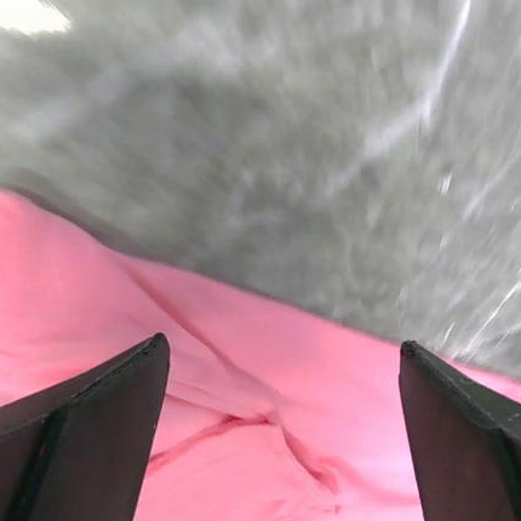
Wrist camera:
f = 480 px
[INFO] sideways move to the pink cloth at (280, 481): left: 7 millimetres
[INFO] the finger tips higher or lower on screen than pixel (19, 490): higher
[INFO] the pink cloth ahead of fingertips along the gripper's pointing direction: 15 millimetres
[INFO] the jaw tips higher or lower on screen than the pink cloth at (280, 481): higher
